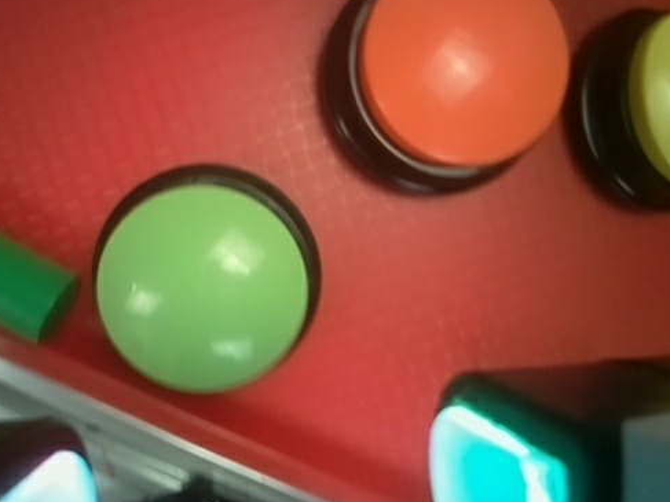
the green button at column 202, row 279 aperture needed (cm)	6.9
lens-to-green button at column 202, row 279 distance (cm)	14.6
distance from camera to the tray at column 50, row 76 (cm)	16.7
